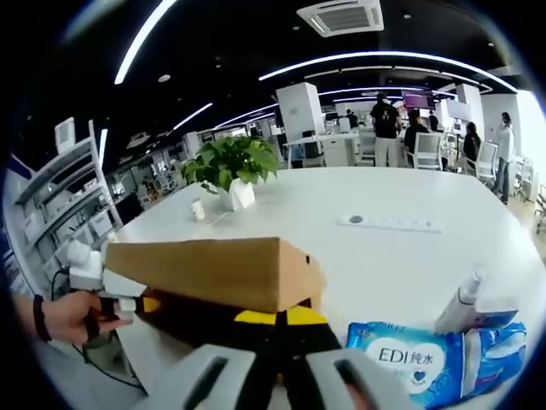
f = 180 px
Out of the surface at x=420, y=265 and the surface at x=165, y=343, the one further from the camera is the surface at x=420, y=265.
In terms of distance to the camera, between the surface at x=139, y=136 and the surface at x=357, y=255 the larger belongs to the surface at x=139, y=136.
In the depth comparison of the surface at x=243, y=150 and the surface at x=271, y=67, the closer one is the surface at x=243, y=150.
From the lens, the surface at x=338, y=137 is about 276.1 cm away.
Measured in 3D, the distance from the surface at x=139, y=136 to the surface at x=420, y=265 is 618.1 cm.
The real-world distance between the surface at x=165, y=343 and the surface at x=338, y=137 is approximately 325.2 cm.
